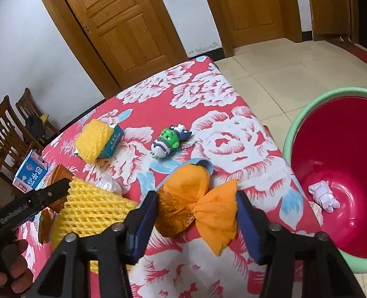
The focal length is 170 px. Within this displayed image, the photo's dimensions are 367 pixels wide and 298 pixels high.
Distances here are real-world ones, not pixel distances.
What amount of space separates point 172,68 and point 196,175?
0.962 ft

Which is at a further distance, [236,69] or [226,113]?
[236,69]

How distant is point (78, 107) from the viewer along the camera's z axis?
5.730ft

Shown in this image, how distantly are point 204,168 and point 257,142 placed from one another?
0.199ft

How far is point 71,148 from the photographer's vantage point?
31.7cm

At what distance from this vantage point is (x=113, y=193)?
0.145 m

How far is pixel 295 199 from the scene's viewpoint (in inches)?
4.10

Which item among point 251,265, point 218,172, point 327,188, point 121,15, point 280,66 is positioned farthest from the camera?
point 121,15

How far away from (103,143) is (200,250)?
0.563 ft

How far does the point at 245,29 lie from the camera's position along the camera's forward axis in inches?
56.64

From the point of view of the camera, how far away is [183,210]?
0.398 feet

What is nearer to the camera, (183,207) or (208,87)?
(183,207)

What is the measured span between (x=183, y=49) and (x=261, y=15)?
1.010 metres

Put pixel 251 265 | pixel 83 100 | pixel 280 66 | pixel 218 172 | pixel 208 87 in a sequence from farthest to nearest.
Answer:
pixel 83 100
pixel 280 66
pixel 208 87
pixel 218 172
pixel 251 265

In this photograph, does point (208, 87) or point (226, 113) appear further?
point (208, 87)

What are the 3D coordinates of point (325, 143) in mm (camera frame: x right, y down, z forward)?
(260, -11, 235)

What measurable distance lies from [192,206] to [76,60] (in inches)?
74.36

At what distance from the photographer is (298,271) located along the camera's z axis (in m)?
0.072

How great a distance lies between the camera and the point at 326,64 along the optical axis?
941 millimetres

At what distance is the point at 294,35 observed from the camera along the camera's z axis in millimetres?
1277

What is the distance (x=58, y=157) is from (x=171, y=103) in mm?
309

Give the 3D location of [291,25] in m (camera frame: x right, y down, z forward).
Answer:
(1.155, -1.386, 1.221)

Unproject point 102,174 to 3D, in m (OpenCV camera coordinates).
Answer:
(-0.111, 0.035, 0.214)
